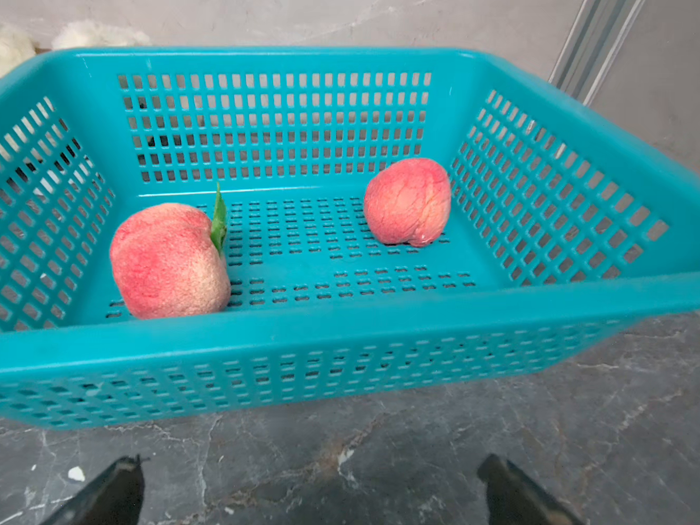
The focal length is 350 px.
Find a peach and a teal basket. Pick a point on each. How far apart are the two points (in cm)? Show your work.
Peach: at (406, 204), depth ≈ 24.1 cm
Teal basket: at (588, 239), depth ≈ 19.8 cm
Gap across the image ≈ 9.5 cm
Depth gap = 24.1 − 19.8 = 4.3 cm
Distance = √(gap across the image² + depth gap²) = √(9.5² + 4.3²) = 10.4 cm
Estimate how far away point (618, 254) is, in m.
0.182
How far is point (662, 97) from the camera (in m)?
0.350
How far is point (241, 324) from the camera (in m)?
0.098
